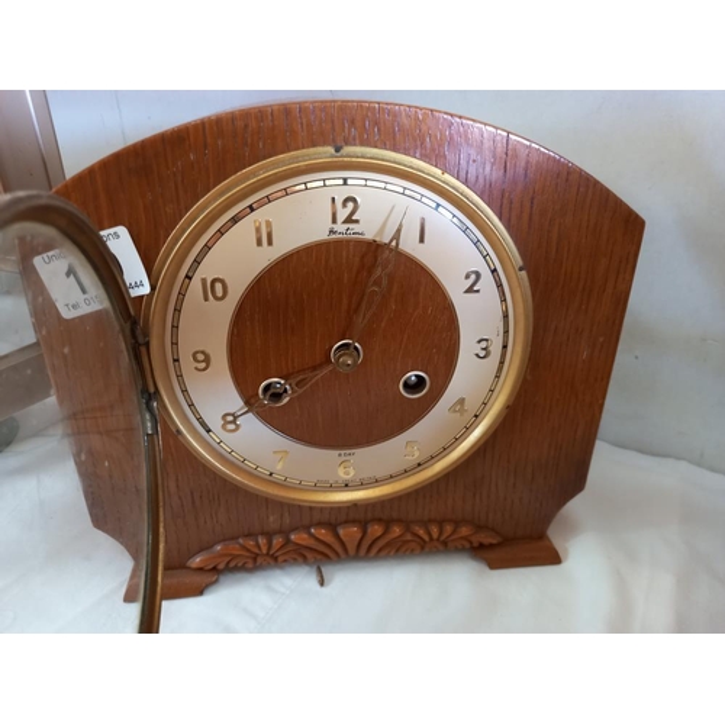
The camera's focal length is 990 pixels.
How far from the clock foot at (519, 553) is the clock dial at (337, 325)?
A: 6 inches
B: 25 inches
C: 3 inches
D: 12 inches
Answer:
A: 6 inches
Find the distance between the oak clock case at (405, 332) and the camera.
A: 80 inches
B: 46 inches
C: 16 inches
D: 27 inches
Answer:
C: 16 inches
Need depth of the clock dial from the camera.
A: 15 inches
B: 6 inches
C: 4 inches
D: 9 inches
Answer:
A: 15 inches
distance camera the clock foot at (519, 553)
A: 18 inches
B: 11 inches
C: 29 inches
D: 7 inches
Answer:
A: 18 inches
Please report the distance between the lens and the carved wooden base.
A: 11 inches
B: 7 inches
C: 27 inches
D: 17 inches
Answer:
D: 17 inches
